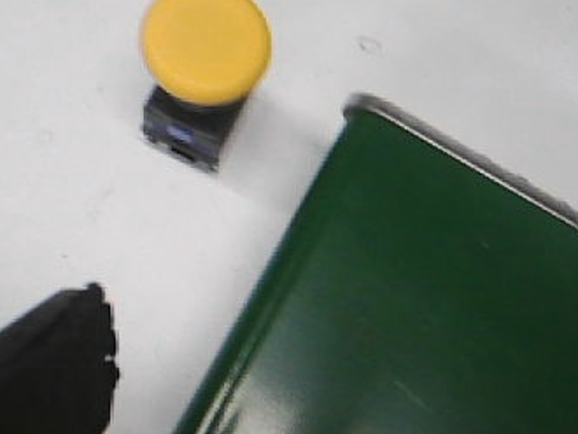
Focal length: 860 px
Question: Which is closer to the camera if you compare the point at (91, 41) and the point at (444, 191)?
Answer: point at (444, 191)

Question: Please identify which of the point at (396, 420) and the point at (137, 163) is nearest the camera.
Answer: point at (396, 420)

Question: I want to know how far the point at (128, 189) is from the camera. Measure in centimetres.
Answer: 31.4

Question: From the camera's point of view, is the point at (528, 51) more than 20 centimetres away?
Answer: Yes.

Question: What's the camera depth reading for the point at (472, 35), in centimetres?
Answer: 34.1

